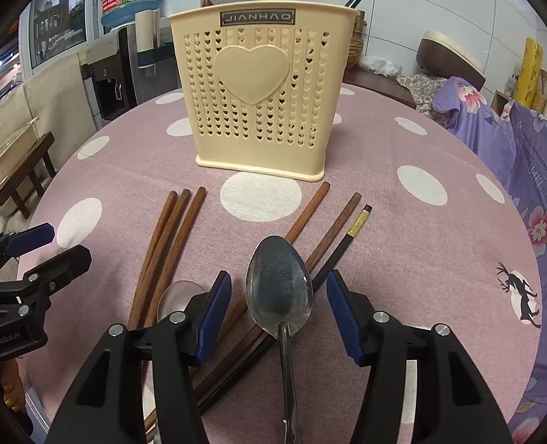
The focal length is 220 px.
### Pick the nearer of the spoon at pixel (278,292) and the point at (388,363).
the point at (388,363)

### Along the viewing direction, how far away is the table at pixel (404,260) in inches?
5.8 inches

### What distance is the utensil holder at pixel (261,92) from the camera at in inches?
5.7 inches

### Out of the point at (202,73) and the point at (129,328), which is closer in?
the point at (129,328)

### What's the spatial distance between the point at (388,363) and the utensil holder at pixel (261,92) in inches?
6.9 inches

